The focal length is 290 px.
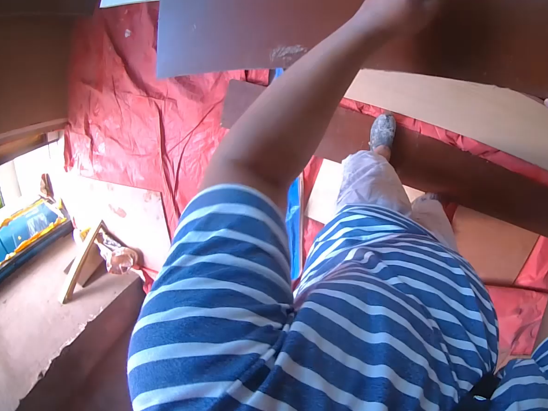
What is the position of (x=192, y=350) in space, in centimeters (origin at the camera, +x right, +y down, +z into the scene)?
(-5.2, 8.3, 14.7)

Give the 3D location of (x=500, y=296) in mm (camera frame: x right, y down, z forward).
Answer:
(1211, 543, 1146)

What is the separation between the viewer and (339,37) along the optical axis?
0.266 metres

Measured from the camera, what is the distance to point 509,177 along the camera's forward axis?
3.122 feet

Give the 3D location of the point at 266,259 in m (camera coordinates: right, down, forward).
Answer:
(-0.006, 0.042, 0.223)

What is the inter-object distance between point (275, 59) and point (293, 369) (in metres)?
0.428

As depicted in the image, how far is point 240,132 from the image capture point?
0.896 ft

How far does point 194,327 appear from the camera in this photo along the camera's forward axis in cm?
15.9

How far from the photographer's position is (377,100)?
109.9 cm

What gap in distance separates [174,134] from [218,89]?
41.1 cm

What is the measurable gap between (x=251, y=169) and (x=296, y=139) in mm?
56

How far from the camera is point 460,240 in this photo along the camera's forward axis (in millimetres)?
1191

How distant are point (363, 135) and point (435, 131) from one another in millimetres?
330

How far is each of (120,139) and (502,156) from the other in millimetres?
2300

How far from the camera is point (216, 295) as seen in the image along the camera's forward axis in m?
0.180

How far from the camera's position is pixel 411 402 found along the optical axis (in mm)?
144

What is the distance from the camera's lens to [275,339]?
165 millimetres

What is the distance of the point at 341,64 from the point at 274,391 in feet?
0.976
